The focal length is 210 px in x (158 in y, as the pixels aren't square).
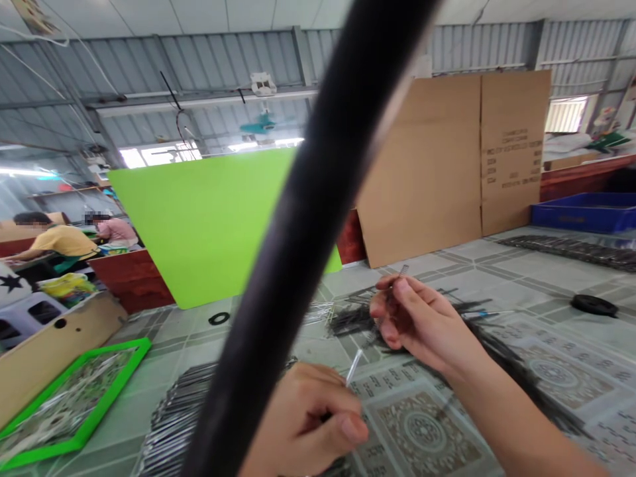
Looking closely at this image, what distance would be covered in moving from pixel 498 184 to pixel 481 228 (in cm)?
26.1

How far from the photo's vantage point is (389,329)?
0.593ft

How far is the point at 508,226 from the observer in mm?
1081

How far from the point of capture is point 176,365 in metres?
0.466

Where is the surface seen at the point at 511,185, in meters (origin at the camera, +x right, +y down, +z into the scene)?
(0.861, -0.315, 0.987)

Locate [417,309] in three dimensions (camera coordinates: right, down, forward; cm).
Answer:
(8.6, 8.1, 18.5)

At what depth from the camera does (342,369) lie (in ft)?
1.346

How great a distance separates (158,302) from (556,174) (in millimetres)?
1886

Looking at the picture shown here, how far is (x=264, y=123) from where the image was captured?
44.66 inches

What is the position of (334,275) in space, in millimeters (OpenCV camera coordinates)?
(60, 184, 795)

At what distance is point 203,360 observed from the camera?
1.550 feet

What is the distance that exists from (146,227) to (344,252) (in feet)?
2.300

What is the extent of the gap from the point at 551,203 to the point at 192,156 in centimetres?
401.7

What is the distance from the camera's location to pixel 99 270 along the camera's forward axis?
0.630m

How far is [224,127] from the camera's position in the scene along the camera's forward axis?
3.086 m

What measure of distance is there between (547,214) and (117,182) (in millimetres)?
1730

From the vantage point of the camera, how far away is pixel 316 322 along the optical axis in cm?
54.3

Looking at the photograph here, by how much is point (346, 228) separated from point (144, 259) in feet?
2.337
